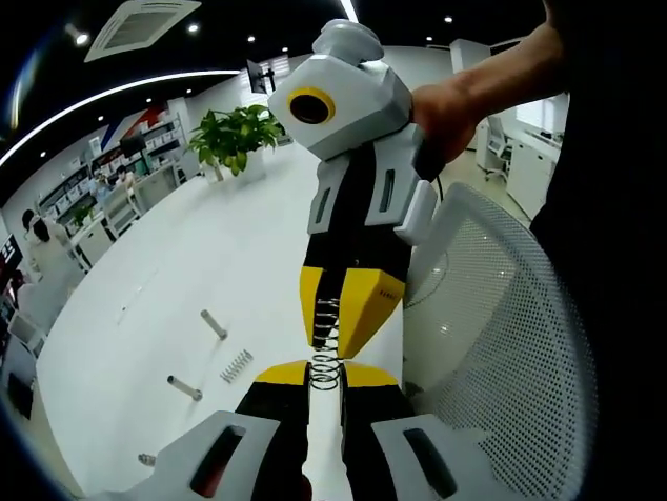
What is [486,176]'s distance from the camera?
2.513 meters

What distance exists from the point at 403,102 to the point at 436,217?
0.206m

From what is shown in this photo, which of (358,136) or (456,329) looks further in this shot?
(456,329)

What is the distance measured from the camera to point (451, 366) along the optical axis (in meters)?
0.206

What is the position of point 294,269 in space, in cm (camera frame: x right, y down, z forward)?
(-6.8, 3.3, 37.8)

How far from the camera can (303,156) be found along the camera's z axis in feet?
3.315

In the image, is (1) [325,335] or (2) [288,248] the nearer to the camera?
(1) [325,335]

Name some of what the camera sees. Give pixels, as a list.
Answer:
- spring (326, 351)

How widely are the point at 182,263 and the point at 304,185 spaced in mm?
430

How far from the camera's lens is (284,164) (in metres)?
0.936

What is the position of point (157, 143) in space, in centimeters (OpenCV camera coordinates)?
(-450.9, -283.9, 390.2)

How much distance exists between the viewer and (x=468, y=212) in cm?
23.1

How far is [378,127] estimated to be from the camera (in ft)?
0.376

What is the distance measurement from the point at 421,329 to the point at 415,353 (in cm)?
3.5

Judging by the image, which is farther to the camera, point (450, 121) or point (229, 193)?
point (229, 193)

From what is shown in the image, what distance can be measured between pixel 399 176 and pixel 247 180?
33.49 inches

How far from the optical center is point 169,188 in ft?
8.030

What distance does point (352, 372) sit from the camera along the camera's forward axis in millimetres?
91
